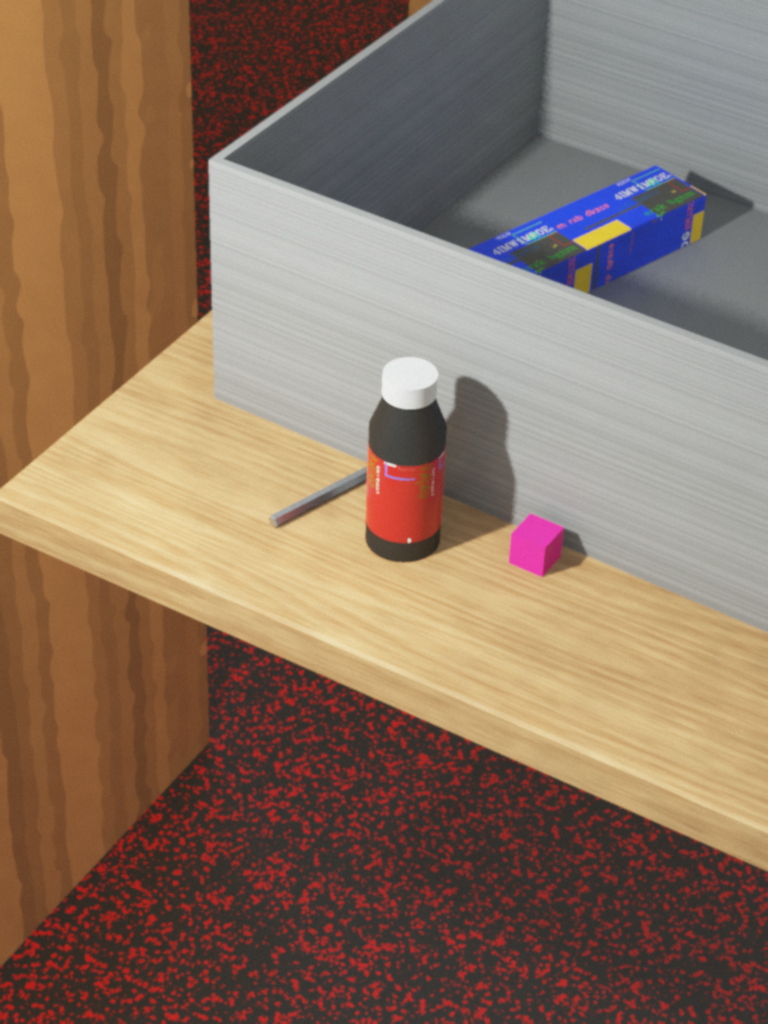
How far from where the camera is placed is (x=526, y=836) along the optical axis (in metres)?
2.359

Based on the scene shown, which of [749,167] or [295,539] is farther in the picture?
[749,167]

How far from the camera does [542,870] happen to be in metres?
2.323

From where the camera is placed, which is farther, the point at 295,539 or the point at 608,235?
the point at 608,235

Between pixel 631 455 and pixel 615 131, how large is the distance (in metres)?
0.452

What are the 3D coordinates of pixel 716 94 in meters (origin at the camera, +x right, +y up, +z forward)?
(0.229, 0.288, 1.535)

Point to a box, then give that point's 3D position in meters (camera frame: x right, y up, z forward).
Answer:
(605, 231), at (0.146, 0.186, 1.471)

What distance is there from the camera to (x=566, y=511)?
1268mm

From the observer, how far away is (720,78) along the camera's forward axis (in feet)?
5.009

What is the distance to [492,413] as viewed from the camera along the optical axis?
125.9cm

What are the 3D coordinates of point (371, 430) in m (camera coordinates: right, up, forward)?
(-0.007, 0.045, 1.227)

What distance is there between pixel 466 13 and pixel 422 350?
0.318 metres

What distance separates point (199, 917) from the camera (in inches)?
89.00

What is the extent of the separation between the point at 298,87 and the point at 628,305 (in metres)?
2.204

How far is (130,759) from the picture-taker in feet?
7.531

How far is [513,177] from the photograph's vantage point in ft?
5.222

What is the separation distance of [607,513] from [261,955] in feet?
3.603

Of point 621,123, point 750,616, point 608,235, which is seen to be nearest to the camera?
point 750,616
